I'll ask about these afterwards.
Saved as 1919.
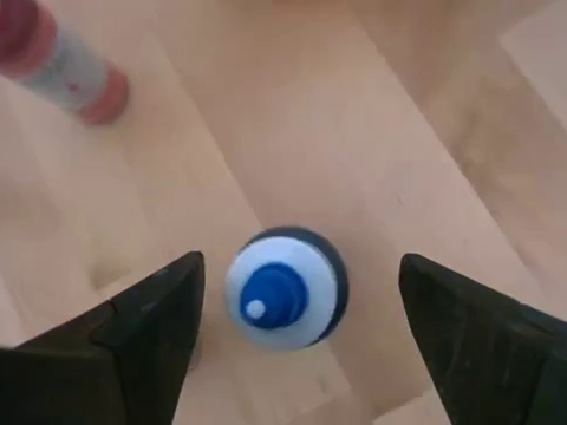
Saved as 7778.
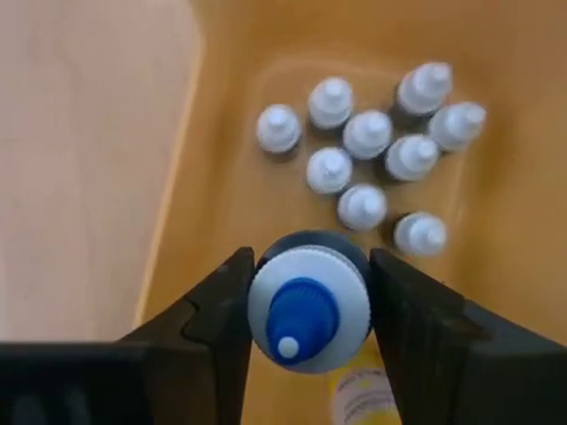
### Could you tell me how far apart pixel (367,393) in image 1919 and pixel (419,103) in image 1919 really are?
They're about 13.6 cm apart.

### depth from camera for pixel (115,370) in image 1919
It's 5.7 cm away.

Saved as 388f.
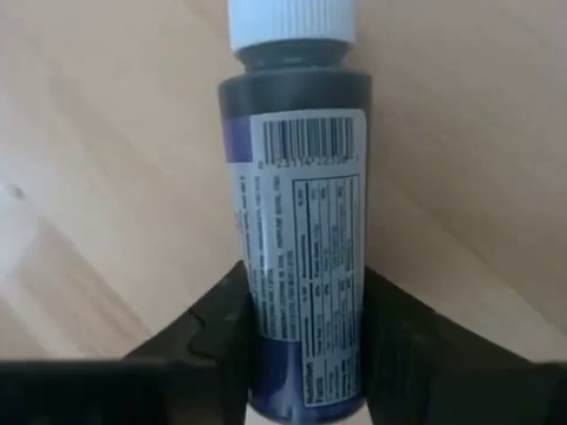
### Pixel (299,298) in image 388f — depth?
Close to 7.7 cm.

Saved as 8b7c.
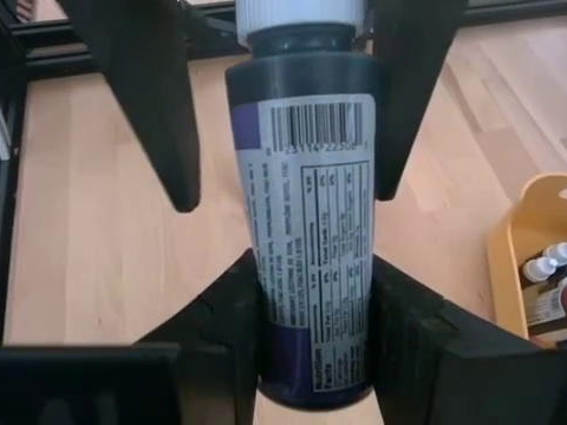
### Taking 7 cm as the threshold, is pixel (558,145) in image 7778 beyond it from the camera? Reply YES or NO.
YES

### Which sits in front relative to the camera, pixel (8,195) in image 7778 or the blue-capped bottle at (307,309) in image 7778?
Should be the blue-capped bottle at (307,309) in image 7778.

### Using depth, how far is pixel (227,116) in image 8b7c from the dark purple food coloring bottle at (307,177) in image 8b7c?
roughly 36.1 cm

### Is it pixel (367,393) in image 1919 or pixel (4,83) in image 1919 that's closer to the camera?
Pixel (367,393) in image 1919 is closest.

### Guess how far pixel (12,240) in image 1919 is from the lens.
I'd say 20.7 cm.

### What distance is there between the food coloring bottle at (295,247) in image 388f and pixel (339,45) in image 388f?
Around 4.0 cm, point to point.

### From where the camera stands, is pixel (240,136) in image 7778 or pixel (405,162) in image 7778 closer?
Pixel (405,162) in image 7778 is nearer.

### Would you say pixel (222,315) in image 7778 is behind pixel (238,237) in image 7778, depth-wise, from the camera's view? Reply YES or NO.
NO

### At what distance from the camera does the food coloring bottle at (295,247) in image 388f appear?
Roughly 7.6 cm.

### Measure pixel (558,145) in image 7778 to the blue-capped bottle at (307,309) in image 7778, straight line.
The distance is about 11.3 cm.

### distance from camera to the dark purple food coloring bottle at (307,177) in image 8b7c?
Depth: 7.4 cm.

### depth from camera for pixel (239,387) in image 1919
Maybe 18.1 cm.

